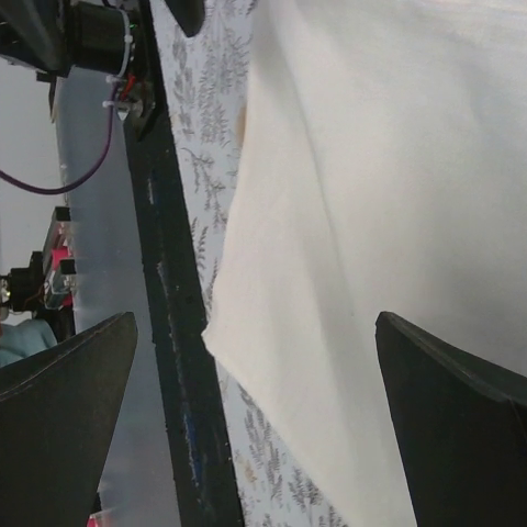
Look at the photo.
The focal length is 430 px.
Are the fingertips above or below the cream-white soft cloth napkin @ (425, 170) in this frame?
The fingertips appear below the cream-white soft cloth napkin @ (425, 170) in the frame.
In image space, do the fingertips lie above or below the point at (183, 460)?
The fingertips appear above the point at (183, 460) in the frame.
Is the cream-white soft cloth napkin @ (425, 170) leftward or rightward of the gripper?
Right.
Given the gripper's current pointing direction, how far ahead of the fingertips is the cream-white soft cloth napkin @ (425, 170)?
It's 0.06 meters.
